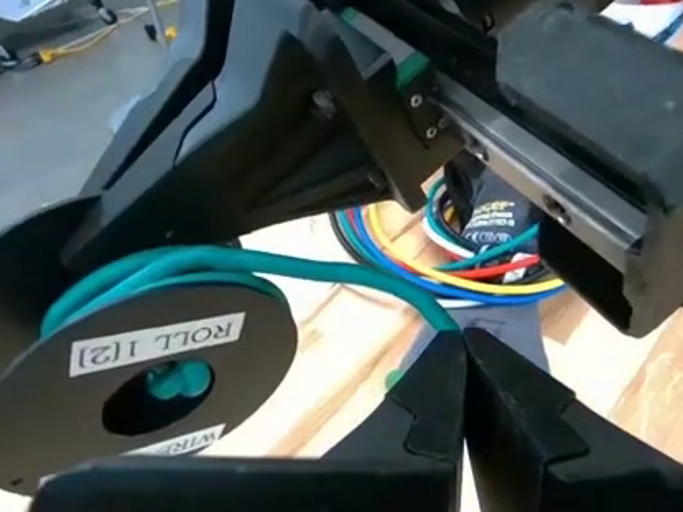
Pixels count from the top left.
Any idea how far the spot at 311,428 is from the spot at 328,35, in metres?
0.219m
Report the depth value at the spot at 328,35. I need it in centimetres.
8.8cm
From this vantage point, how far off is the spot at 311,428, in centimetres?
26.9cm
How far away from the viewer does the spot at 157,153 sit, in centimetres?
11.6cm
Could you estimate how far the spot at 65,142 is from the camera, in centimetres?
219.9cm
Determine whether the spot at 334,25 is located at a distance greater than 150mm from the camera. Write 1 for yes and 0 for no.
0
